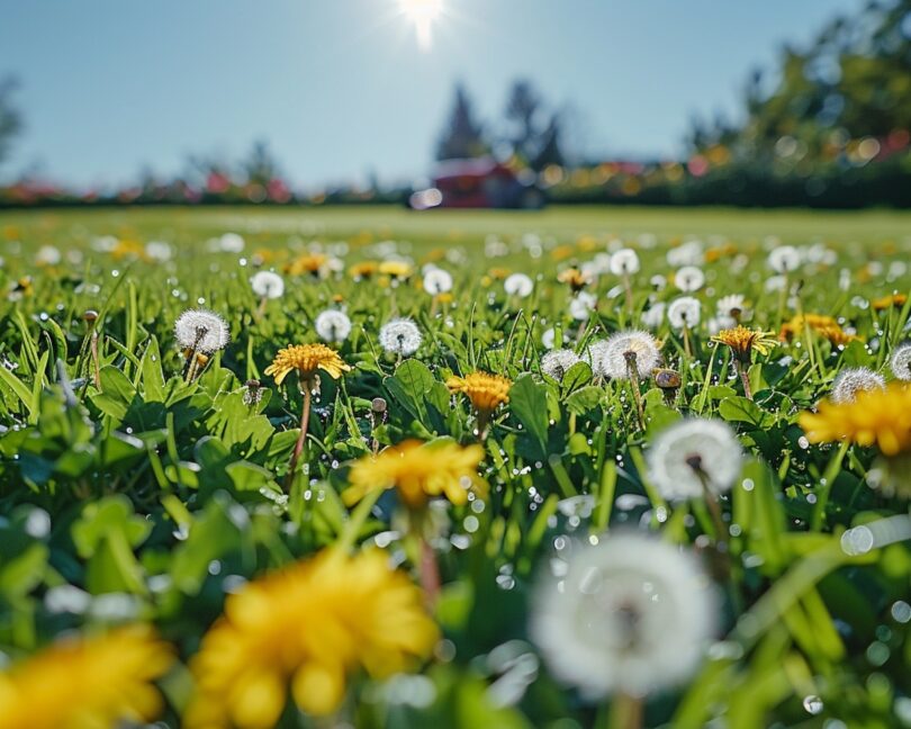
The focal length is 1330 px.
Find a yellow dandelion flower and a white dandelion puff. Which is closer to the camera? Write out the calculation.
Yellow dandelion flower: at (418, 473), depth ≈ 40.3 cm
White dandelion puff: at (624, 615), depth ≈ 34.1 cm
Compare the depths: 34.1 < 40.3
Answer: white dandelion puff
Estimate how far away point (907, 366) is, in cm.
55.2
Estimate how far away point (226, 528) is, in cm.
39.9
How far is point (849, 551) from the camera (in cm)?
40.7
